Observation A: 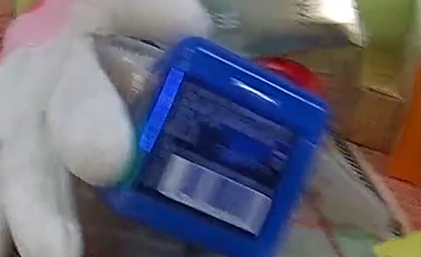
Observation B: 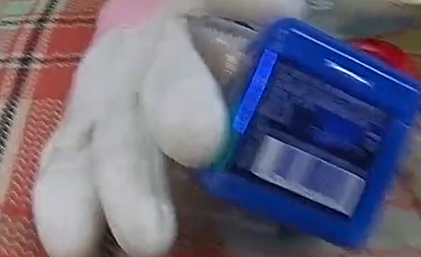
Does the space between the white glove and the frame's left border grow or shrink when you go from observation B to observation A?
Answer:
Shrink
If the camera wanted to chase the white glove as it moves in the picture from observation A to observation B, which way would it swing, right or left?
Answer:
Right
